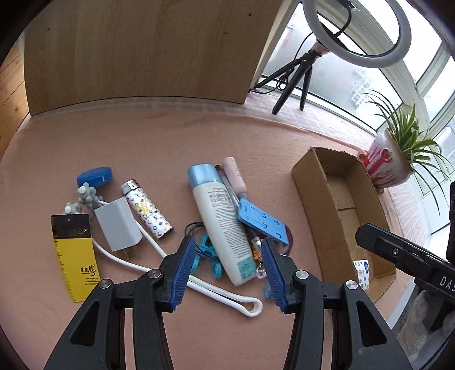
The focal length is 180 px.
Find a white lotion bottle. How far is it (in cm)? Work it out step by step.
Location: (217, 208)
Opposite edges: (205, 229), (237, 217)
Span in pixels = √((237 - 205)² + (229 - 217)²) = 34 px
Physical span ≈ 3.8 cm
Distance = focal length × physical span / span in pixels = 180 × 3.8 / 34 = 20.1 cm
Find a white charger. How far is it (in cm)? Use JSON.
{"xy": [116, 219], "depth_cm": 14.1}
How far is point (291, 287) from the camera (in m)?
0.069
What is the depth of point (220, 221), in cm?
17.7
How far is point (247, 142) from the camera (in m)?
0.295
